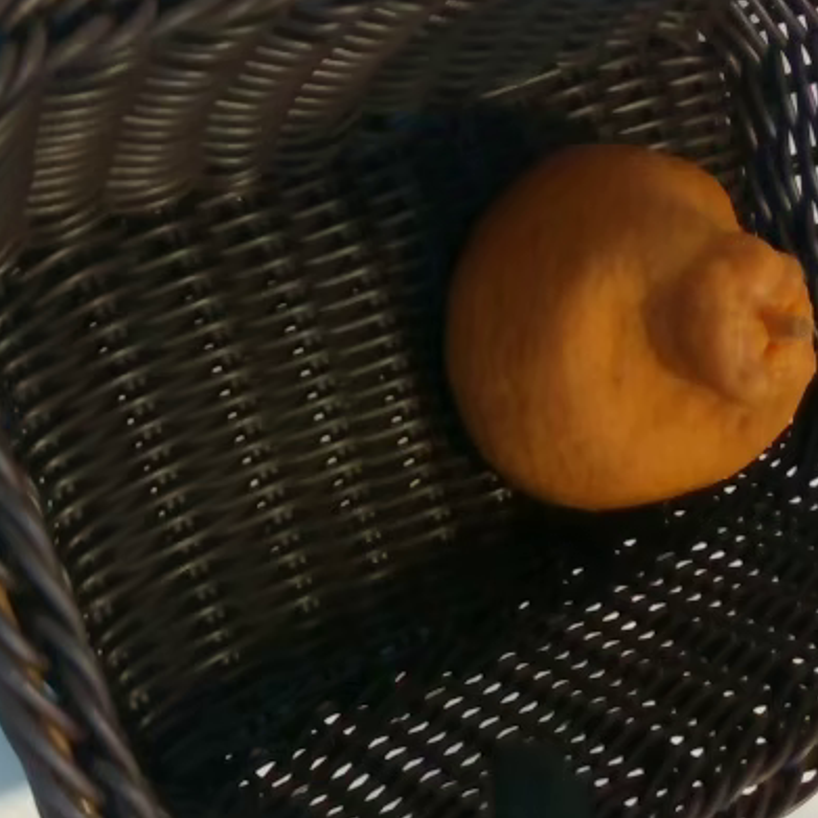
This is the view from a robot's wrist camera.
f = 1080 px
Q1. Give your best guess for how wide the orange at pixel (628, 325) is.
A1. 6.4 centimetres

